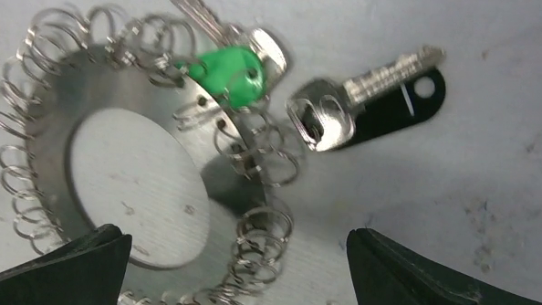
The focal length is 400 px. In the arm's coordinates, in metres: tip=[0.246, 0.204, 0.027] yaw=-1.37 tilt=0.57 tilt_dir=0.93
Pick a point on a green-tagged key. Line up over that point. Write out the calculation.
Green-tagged key: at (229, 75)
Spot straight below the gripper: (259, 201)
Offset right in the picture ≈ -0.013 m
Offset up in the picture ≈ 0.052 m
Picture right, in the arm's axes = (cos(yaw), sin(yaw)) = (cos(-1.37), sin(-1.37)) = (0.199, -0.980)
Picture up, in the arm's axes = (-sin(yaw), cos(yaw)) = (0.980, 0.199)
Move = offset right × picture right + offset up × picture up = -0.013 × (0.199, -0.980) + 0.052 × (0.980, 0.199) = (0.048, 0.023) m
Goal = tip + move = (0.246, 0.204) + (0.048, 0.023) = (0.294, 0.227) m
Distance to move = √(0.048² + 0.023²) = 0.053 m
Already lined up (within 0.02 m)? 0.053 ≥ 0.02, so no
